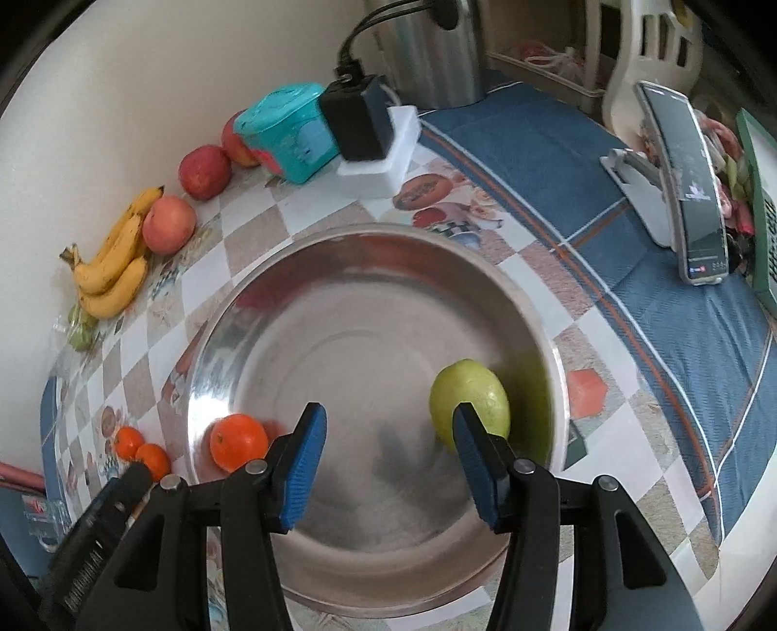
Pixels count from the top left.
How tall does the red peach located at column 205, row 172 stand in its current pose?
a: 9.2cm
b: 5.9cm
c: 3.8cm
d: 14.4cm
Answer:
b
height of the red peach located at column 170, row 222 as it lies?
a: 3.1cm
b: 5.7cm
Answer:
b
